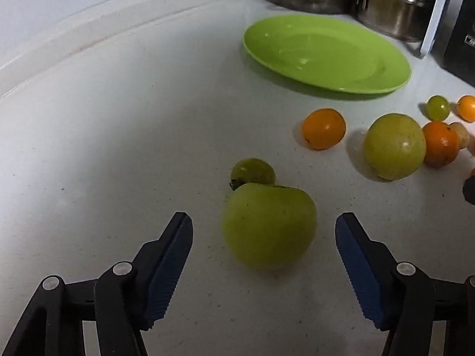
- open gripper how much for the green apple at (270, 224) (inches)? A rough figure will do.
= 2
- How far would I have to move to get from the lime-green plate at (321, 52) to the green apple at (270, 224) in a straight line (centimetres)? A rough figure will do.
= 28
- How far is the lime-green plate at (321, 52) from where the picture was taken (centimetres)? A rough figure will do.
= 34
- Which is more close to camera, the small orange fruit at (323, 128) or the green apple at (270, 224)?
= green apple
